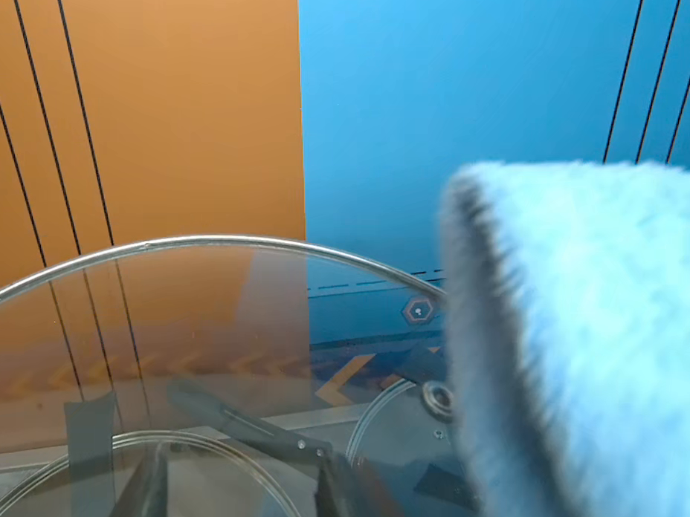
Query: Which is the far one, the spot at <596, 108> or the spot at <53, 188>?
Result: spot at <596, 108>
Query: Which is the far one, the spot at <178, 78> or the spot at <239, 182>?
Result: spot at <239, 182>
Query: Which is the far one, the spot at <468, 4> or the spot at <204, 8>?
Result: spot at <468, 4>
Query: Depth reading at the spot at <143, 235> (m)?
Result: 0.486
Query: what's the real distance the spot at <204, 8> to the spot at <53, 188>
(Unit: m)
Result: 0.217
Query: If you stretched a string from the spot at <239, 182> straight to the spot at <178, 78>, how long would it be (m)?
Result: 0.113
